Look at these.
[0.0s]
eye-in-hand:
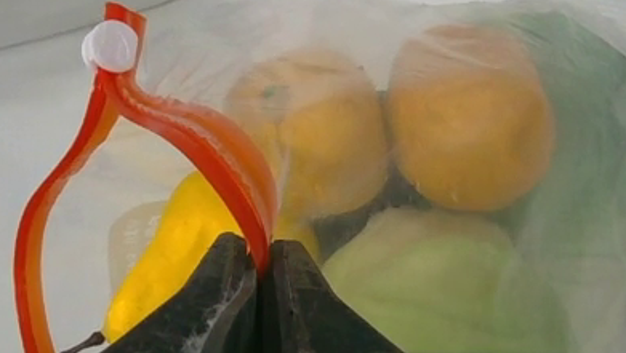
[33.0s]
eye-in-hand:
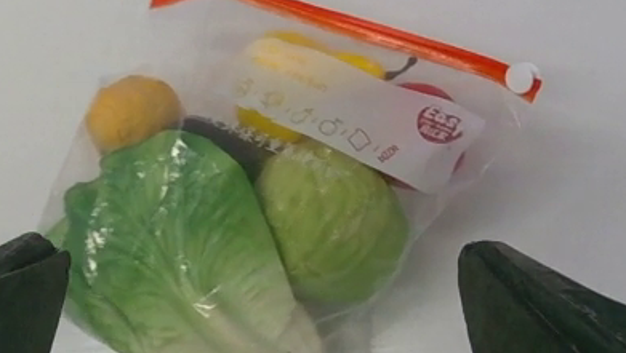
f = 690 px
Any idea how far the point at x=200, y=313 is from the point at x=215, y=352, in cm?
2.1
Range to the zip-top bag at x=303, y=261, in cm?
35.4
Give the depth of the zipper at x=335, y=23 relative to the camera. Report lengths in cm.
40.9
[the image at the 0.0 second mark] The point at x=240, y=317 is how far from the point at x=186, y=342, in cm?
1.7
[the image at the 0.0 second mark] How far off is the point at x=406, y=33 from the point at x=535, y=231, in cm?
12.6
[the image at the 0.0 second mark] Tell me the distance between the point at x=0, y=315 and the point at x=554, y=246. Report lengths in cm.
45.3
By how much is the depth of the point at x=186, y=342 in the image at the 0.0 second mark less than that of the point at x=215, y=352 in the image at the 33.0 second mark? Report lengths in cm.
26.3
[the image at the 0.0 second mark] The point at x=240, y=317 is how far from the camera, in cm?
10.3
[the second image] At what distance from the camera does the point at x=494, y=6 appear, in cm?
48.8
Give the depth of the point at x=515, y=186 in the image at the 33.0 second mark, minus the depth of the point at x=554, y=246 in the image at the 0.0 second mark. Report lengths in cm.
9.9
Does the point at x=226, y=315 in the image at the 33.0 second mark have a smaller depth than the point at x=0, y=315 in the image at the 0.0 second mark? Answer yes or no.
yes
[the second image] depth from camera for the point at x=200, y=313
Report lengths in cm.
34.5
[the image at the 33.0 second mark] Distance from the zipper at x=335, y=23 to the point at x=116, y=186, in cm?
15.9
